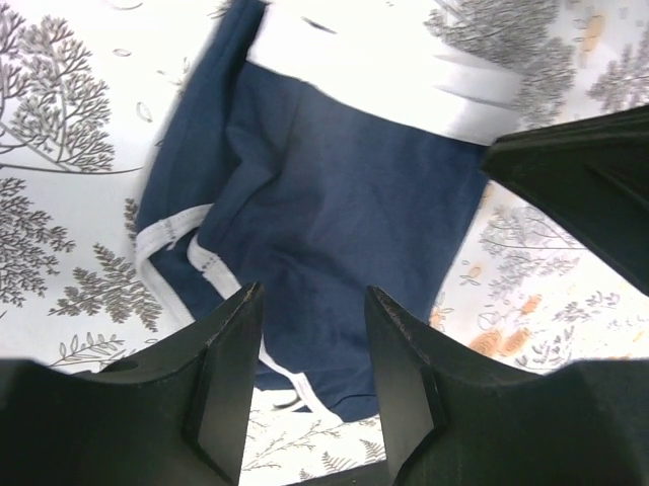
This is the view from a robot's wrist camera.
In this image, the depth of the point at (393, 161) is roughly 16.7cm.
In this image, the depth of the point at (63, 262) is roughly 14.3cm.
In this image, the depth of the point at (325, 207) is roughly 15.7cm.
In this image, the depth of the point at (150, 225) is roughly 14.2cm.
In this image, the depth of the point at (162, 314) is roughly 17.0cm.
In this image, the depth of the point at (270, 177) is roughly 14.5cm.
